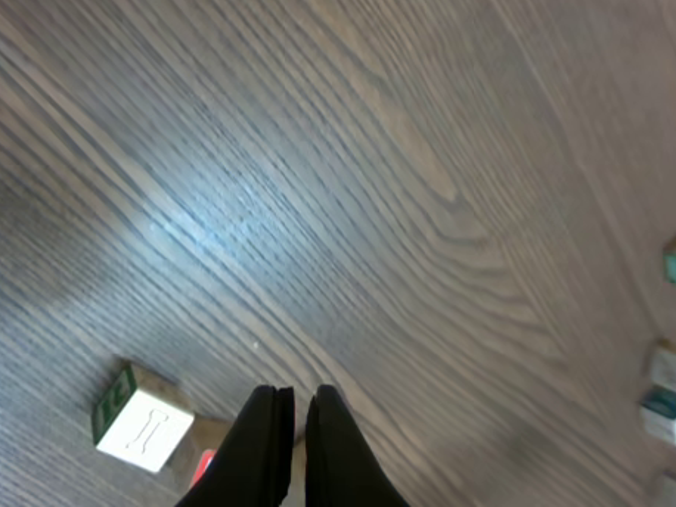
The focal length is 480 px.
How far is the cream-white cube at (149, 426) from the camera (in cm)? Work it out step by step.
Actual size ≈ 3.8 cm
Opposite edges: (105, 396), (176, 444)
Apparent size = √((176 − 105)² + (444 − 396)²) = 86 px
Depth = focal length × actual size / apparent size = 480 × 3.8 / 86 = 21.2 cm
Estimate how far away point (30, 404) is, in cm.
20.7
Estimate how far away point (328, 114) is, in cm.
23.9
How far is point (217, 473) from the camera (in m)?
0.062
